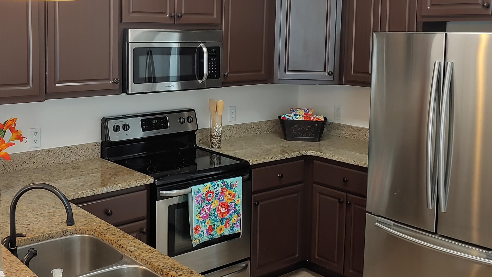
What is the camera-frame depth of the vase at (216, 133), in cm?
382.8
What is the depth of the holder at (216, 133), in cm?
382.8
